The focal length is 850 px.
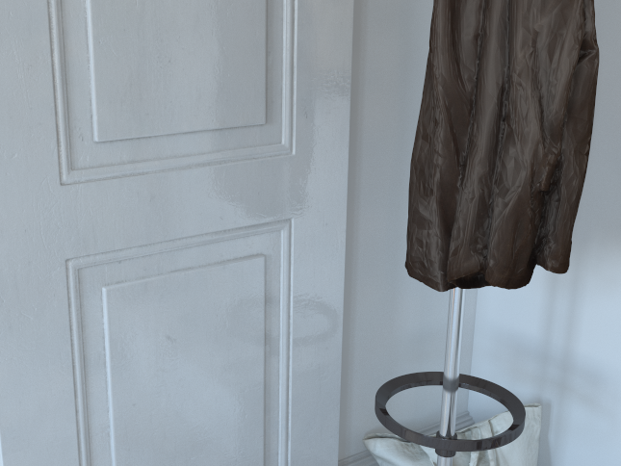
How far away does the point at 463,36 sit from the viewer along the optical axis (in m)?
1.22

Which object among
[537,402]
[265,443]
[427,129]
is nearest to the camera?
[427,129]

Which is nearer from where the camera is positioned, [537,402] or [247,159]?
[247,159]

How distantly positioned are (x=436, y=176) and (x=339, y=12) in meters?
0.36

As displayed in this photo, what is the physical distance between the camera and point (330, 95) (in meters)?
1.48

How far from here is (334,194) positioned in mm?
1539

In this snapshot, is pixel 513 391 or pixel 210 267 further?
pixel 513 391

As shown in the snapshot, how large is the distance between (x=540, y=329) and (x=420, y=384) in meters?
0.41

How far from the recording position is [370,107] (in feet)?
5.44

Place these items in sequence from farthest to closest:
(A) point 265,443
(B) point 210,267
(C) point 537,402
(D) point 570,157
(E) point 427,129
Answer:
(C) point 537,402 > (A) point 265,443 > (B) point 210,267 > (E) point 427,129 > (D) point 570,157

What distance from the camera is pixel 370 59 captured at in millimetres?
1629

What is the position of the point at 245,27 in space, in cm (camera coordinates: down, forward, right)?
(-32, 134, -10)

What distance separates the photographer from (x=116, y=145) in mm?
1260

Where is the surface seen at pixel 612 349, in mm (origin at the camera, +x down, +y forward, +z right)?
(232, 1733, 597)

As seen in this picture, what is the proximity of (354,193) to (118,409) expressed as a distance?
628 millimetres

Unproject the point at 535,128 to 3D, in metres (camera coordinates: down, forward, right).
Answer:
(-0.14, 1.19, 0.31)

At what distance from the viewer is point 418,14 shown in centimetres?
168

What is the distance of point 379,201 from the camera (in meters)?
1.73

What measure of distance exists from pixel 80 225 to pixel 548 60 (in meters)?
0.70

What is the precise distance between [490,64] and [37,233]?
2.24 ft

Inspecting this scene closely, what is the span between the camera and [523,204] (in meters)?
1.22

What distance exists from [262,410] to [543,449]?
2.34ft
